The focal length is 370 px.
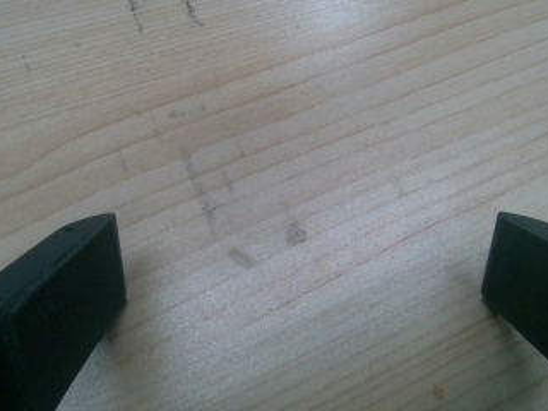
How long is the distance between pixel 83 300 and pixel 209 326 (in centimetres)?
3.6

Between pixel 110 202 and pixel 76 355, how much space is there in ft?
0.176

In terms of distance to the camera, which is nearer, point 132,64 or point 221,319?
point 221,319

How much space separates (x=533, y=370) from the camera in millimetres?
96

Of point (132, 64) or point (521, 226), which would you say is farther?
point (132, 64)

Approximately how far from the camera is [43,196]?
0.112 m

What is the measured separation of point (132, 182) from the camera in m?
0.116

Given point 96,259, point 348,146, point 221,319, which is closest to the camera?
point 96,259

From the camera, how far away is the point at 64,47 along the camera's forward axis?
139 mm

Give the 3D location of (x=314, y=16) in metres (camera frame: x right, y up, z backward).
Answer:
(0.016, 0.076, -0.148)

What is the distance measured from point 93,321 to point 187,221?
0.137 ft

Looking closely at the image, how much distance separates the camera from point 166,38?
0.464 ft

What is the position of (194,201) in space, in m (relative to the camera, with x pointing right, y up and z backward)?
(-0.024, 0.001, -0.113)

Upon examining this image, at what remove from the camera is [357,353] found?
9.6 centimetres

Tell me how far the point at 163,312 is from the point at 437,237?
0.267ft

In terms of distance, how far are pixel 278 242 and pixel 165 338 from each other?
0.040 meters

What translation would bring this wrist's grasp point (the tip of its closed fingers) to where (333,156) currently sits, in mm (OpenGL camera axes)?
(12, 22, -9)

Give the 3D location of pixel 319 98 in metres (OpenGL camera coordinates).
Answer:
(0.016, 0.038, -0.131)

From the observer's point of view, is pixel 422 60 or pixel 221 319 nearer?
pixel 221 319

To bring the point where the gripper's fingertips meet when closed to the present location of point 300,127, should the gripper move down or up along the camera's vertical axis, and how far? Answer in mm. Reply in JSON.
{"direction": "up", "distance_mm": 33}

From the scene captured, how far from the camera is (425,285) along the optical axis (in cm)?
10.4

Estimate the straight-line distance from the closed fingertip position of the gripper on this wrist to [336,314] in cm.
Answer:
2.8

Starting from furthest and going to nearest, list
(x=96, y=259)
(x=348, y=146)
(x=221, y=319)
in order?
(x=348, y=146), (x=221, y=319), (x=96, y=259)

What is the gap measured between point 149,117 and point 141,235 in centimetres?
4.3

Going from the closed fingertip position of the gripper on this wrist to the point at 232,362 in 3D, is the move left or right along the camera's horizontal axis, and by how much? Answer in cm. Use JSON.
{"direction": "left", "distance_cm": 1.8}

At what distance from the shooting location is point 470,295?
0.340 ft

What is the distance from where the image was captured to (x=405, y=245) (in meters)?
0.109
